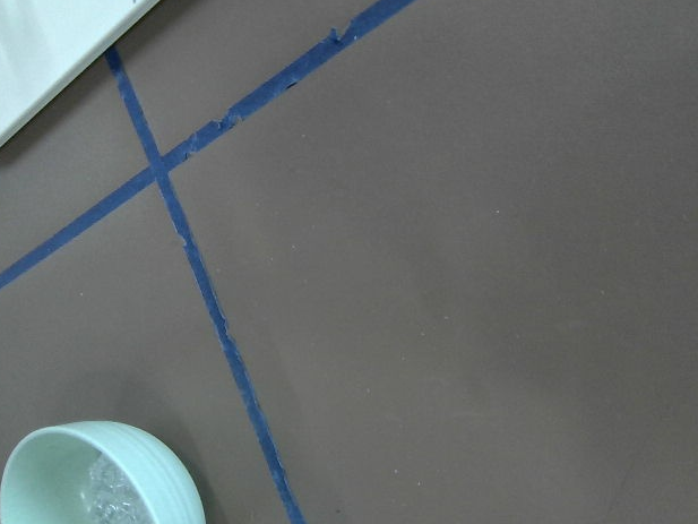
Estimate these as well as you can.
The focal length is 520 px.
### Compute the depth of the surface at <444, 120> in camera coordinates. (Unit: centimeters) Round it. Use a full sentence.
The estimated depth of the surface at <444, 120> from the camera is 23 centimeters.

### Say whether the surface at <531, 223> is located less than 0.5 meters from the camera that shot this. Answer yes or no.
yes

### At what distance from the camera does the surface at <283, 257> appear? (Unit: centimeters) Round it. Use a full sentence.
The camera is separated from the surface at <283, 257> by 27 centimeters.

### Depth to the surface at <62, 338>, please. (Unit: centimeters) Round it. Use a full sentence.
From the viewpoint of this photo, the surface at <62, 338> is 36 centimeters away.

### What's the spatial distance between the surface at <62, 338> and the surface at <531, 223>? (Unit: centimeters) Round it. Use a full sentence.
The distance separating the surface at <62, 338> and the surface at <531, 223> is roughly 31 centimeters.

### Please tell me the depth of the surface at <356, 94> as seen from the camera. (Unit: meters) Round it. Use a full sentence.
Looking through the camera, the surface at <356, 94> is about 0.25 meters away.

